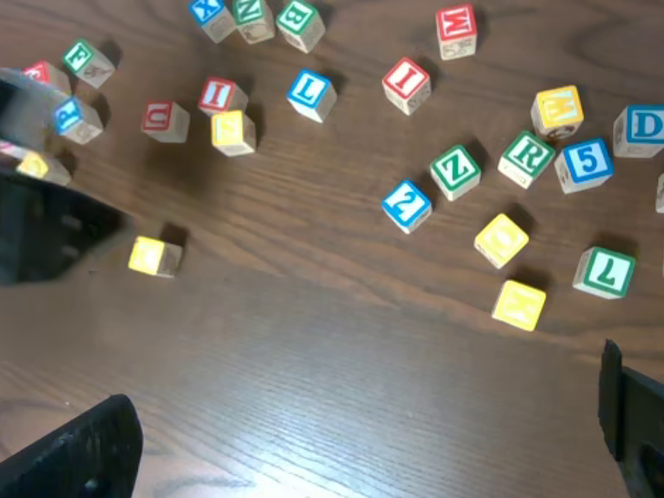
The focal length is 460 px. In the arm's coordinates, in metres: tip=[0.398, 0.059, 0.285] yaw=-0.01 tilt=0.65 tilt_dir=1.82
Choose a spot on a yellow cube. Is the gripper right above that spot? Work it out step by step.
Yellow cube: at (520, 301)
Where the gripper would land: (424, 362)
Offset right in the picture ~ 0.075 m
Offset up in the picture ~ 0.047 m
Picture right, in the arm's axes = (cos(yaw), sin(yaw)) = (cos(-0.01), sin(-0.01)) = (1.000, -0.010)
Picture up, in the arm's axes = (-sin(yaw), cos(yaw)) = (0.010, 1.000)
Move = offset right * picture right + offset up * picture up = 0.075 * (1.000, -0.010) + 0.047 * (0.010, 1.000) = (0.075, 0.046) m
Target = tip + move = (0.398, 0.059) + (0.075, 0.046) = (0.473, 0.105) m
Distance to move = sqrt(0.075**2 + 0.046**2) = 0.088 m
Lined up (within 0.02 m)? 0.088 >= 0.02, so no
